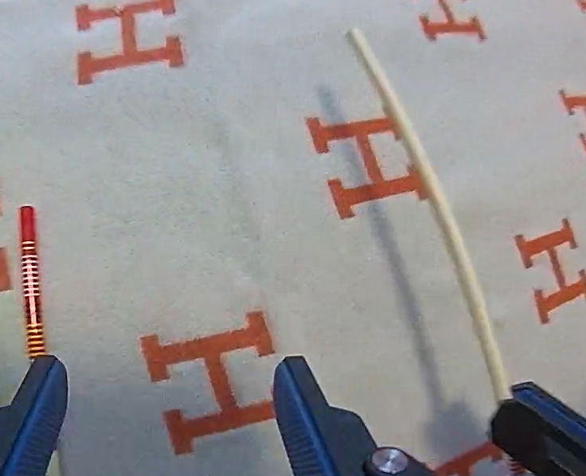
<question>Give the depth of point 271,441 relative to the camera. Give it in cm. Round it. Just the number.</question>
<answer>16</answer>
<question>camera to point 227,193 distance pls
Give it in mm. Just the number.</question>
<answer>183</answer>
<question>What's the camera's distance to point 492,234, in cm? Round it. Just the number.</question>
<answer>21</answer>
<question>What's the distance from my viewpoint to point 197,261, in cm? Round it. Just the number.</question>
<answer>17</answer>
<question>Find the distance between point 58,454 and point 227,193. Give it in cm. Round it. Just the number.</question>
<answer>11</answer>
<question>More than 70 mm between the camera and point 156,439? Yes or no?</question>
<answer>Yes</answer>
